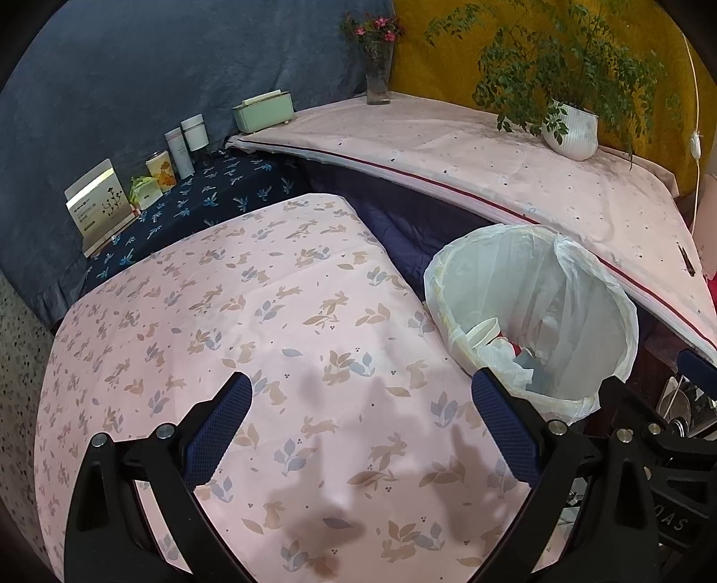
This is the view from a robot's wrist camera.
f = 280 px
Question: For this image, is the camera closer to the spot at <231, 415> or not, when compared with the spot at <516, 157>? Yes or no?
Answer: yes

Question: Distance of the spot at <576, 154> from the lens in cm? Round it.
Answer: 45 cm or so.

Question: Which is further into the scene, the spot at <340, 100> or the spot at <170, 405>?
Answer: The spot at <340, 100> is more distant.

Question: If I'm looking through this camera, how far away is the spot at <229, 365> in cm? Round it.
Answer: The depth is 24 cm.

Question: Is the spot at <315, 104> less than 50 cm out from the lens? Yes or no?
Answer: no

